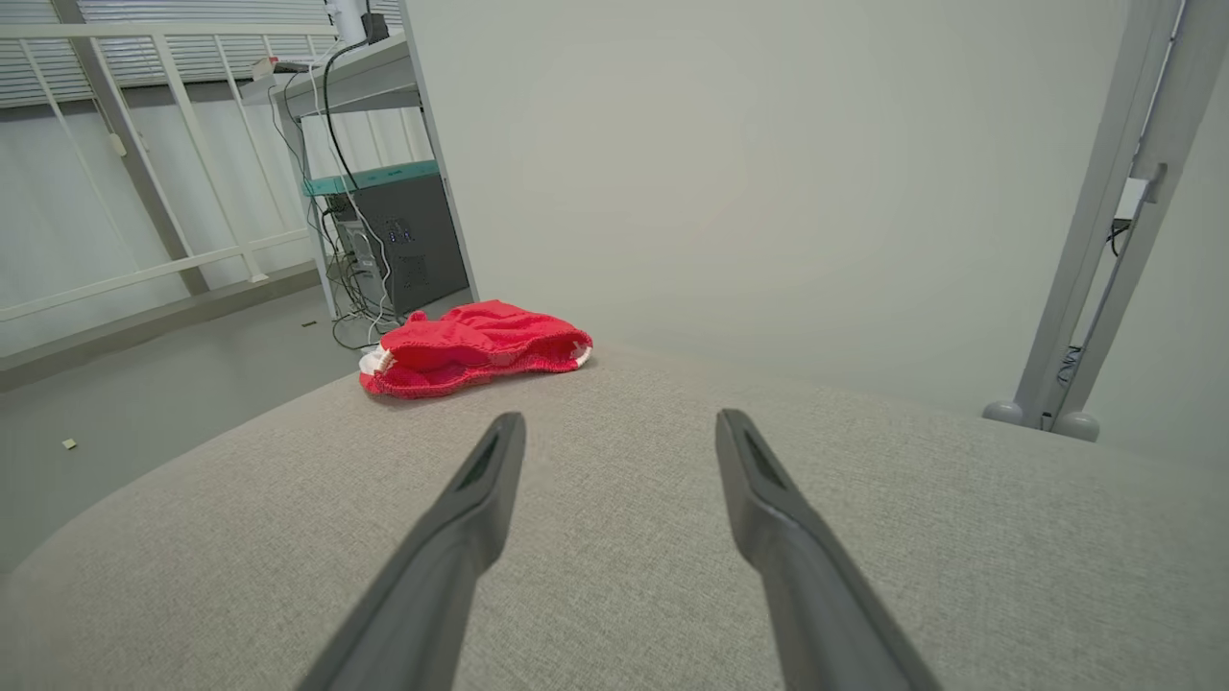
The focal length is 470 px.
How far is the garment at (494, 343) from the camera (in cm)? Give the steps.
Actual size ≈ 22.0 cm
Opposite edges: (360, 364), (581, 330)
Apparent size = sqrt((581 - 360)^2 + (364 - 330)^2) = 224 px
Distance from the camera = focal length * actual size / apparent size = 470 * 22.0 / 224 = 46.2 cm
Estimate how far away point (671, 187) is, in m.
0.690
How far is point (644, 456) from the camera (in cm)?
31.0
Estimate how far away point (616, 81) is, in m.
0.665
